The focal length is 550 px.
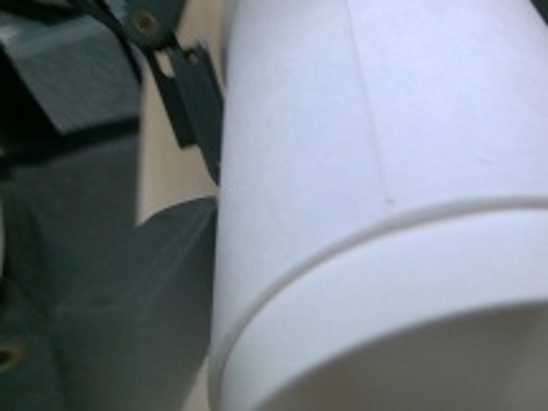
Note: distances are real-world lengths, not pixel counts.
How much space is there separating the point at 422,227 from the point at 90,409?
4.4cm

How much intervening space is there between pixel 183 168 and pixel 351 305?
0.26 m

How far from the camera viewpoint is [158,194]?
30.0cm

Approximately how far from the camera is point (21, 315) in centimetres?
38.0

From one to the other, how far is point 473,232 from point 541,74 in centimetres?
3.1

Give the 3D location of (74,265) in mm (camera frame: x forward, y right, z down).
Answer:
(393, -129, 39)

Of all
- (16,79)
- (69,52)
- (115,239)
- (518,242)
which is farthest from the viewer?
(69,52)

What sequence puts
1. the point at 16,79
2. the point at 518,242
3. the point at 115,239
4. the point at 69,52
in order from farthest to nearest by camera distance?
the point at 69,52 → the point at 16,79 → the point at 115,239 → the point at 518,242

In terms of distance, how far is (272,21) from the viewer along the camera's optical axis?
0.09m

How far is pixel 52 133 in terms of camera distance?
60.8 centimetres

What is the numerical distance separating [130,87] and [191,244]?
4.487ft

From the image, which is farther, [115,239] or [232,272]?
[115,239]

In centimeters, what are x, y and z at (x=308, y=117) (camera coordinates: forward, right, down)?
(7.0, 0.5, -1.1)

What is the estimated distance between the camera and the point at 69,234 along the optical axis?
40.3cm

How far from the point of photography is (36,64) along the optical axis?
4.992ft

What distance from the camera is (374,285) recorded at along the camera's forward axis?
0.05 m

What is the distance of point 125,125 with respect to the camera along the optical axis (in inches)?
20.30

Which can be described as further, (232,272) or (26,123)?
(26,123)

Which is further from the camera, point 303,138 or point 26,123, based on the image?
point 26,123

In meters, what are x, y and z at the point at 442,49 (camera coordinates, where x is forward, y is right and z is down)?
(0.069, 0.022, -0.020)

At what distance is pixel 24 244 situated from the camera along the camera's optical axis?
405 mm

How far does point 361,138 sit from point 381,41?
0.057 ft

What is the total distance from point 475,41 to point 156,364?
5.8 cm
